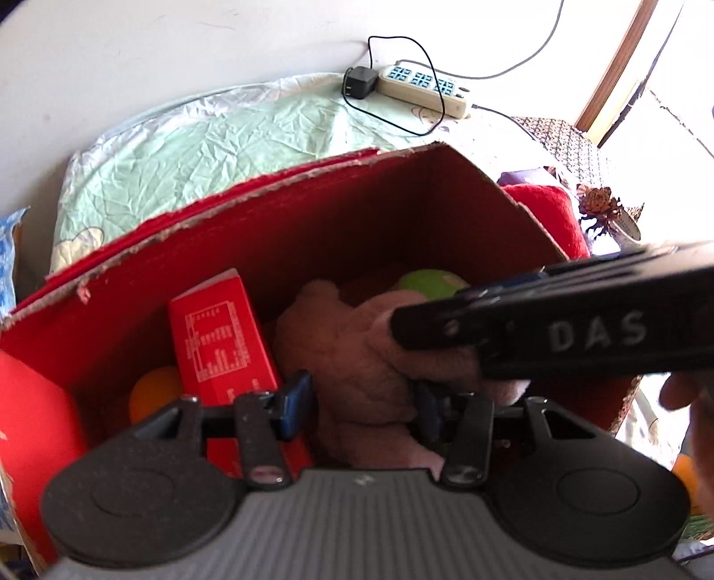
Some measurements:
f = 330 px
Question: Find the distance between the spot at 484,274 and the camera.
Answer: ~0.212 m

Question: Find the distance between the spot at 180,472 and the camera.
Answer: ~0.054 m

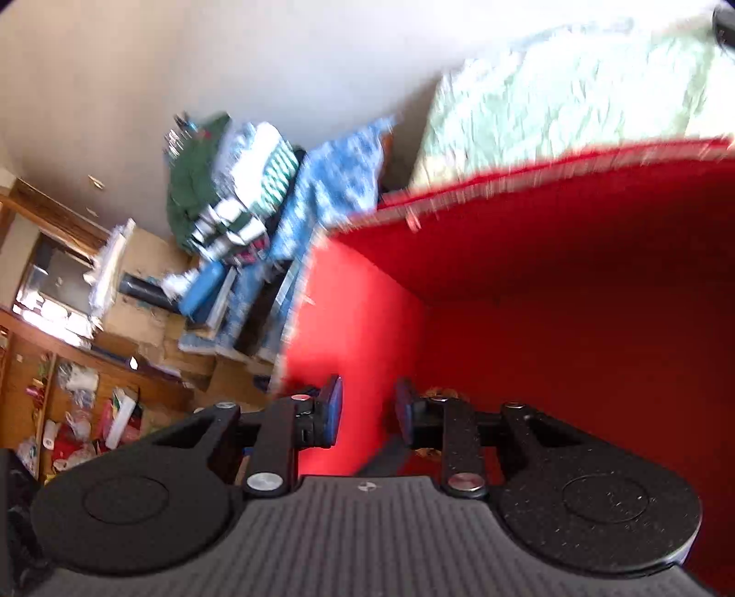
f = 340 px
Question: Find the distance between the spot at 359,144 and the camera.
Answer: ~0.519 m

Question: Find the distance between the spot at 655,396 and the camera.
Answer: ~0.150 m

